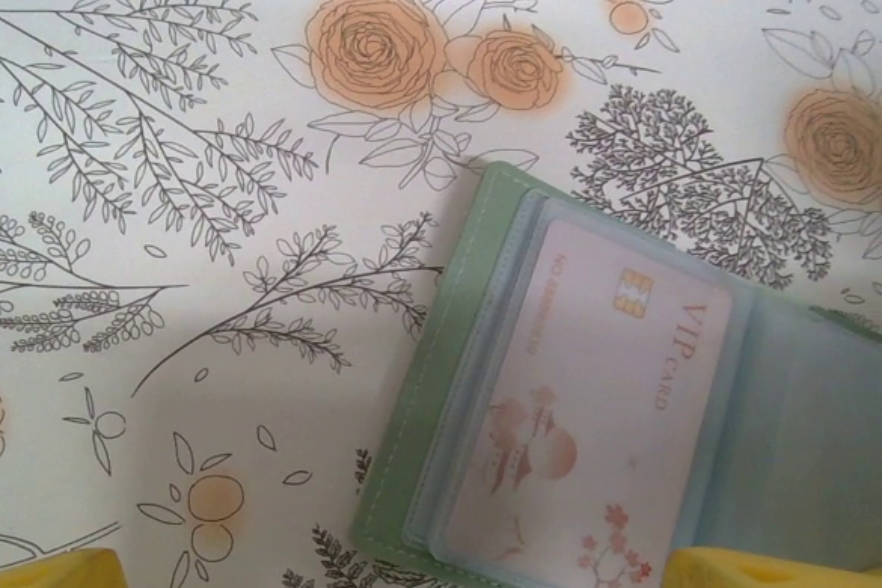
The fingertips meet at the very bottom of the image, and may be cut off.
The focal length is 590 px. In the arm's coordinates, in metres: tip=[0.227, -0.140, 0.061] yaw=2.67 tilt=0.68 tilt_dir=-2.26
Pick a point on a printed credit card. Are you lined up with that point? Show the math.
Printed credit card: at (572, 490)
Going straight down, the gripper lands at: (380, 542)
Gap right in the picture ≈ 0.046 m
Gap up in the picture ≈ 0.011 m
Picture right, in the arm's axes = (cos(yaw), sin(yaw)) = (cos(2.67), sin(2.67)) = (-0.891, 0.454)
Picture up, in the arm's axes = (-sin(yaw), cos(yaw)) = (-0.454, -0.891)
Move = gap right × picture right + gap up × picture up = 0.046 × (-0.891, 0.454) + 0.011 × (-0.454, -0.891) = (-0.046, 0.011) m
Goal = tip + move = (0.227, -0.140) + (-0.046, 0.011) = (0.181, -0.129) m
Distance to move = √((-0.046)² + 0.011²) = 0.047 m
Lined up (within 0.02 m)? 0.047 ≥ 0.02, so no
